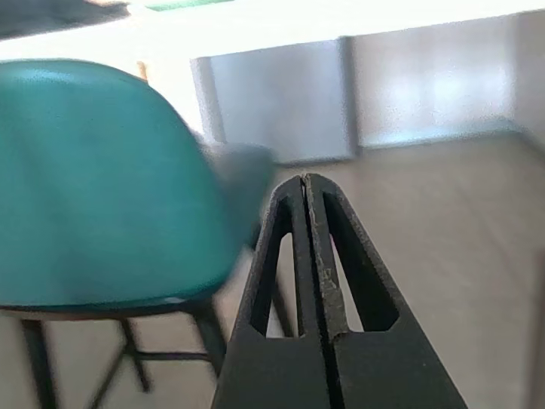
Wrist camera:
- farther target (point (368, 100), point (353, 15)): Point (368, 100).
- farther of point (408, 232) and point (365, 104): Point (365, 104).
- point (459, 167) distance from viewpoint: 2.11 metres.
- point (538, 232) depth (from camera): 1.59 metres.
